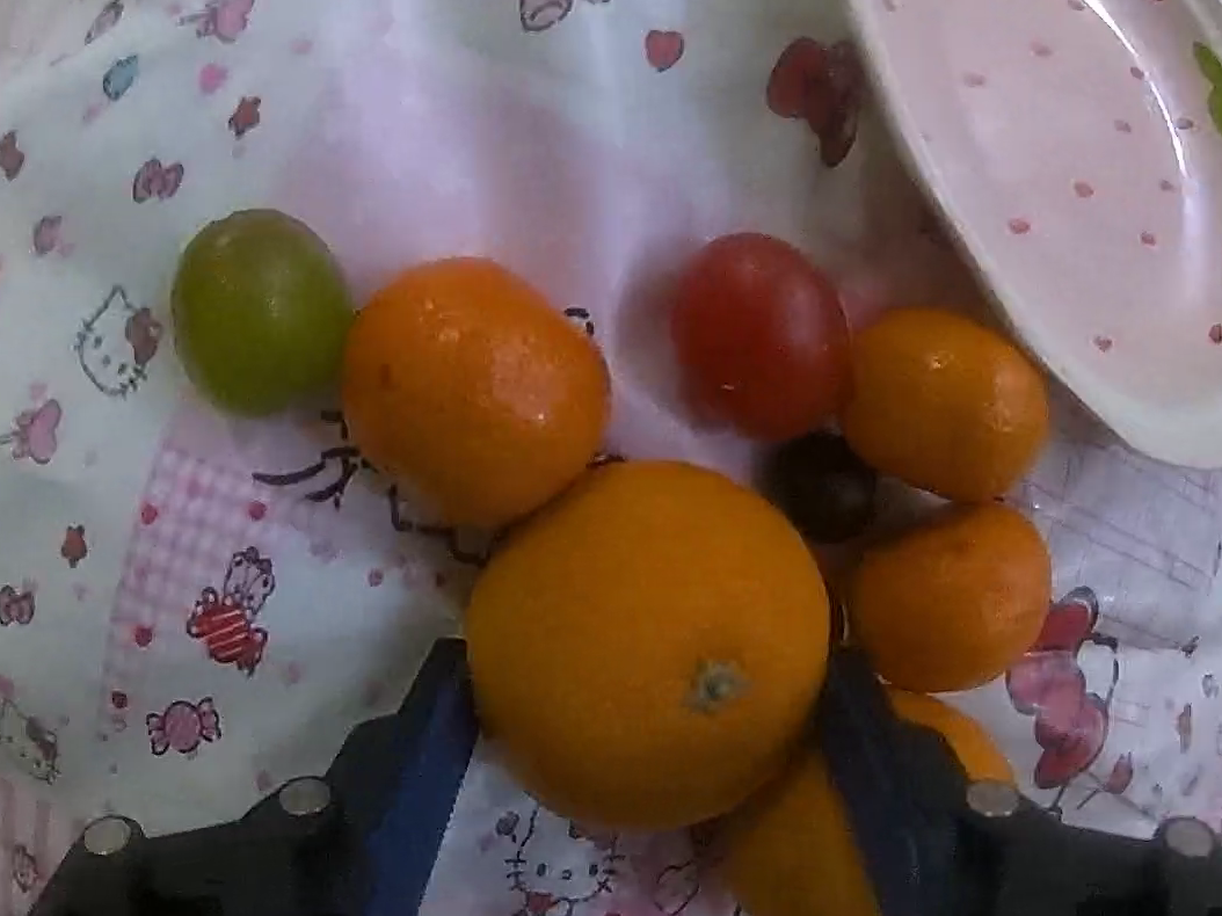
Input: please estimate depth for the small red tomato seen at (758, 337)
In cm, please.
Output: 12.1 cm
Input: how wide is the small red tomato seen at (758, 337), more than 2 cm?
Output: Yes
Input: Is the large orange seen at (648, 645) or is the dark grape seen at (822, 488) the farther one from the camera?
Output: The dark grape
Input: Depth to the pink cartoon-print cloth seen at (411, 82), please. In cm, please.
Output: 11.1 cm
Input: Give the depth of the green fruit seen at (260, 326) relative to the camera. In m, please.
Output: 0.095 m
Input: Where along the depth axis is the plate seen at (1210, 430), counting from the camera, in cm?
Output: 14.3 cm
